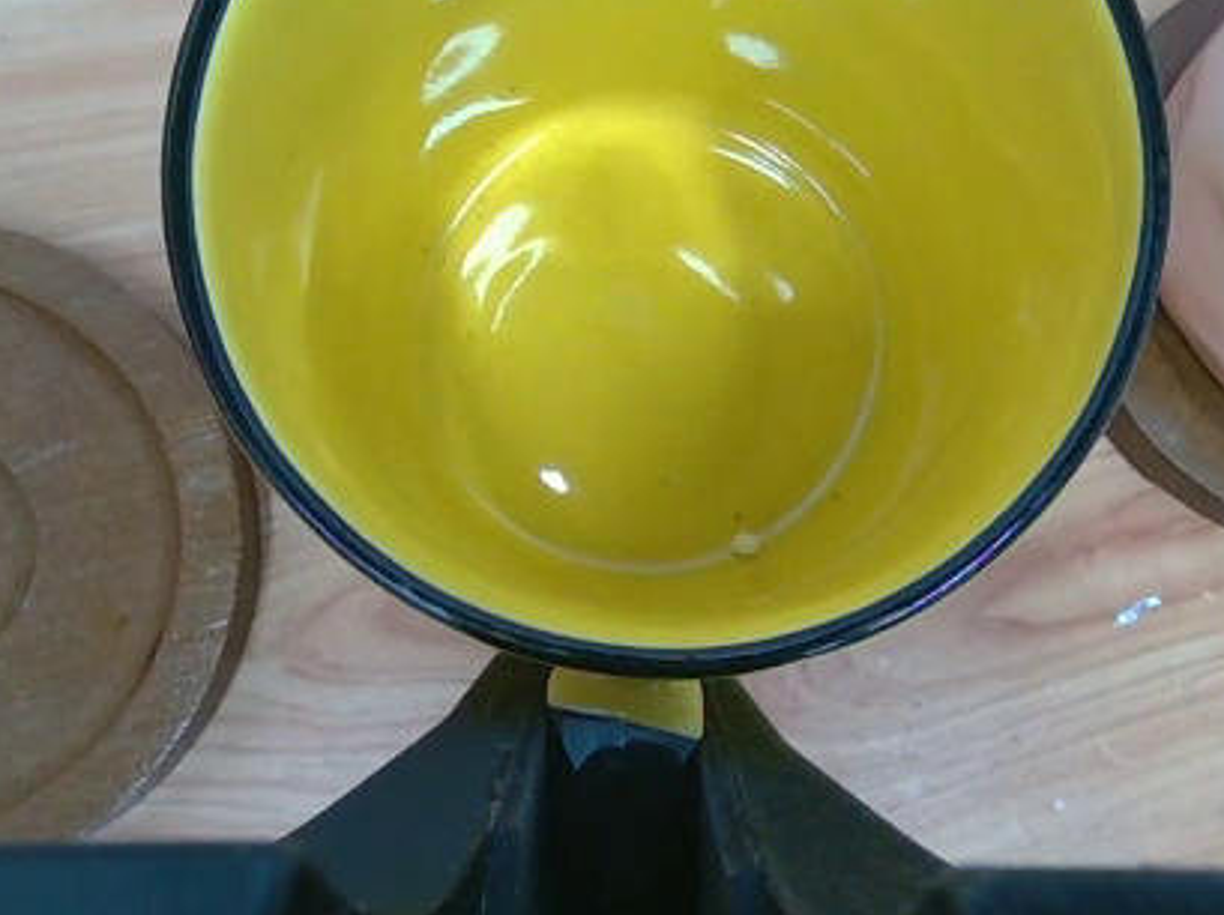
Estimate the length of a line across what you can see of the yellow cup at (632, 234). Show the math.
Real span ≈ 8.5 cm
Edges: (169, 234), (1162, 234)
Span in the image = 1162 - 169 = 993 px
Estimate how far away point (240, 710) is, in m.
0.196
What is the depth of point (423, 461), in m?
0.138
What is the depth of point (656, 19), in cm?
13.2
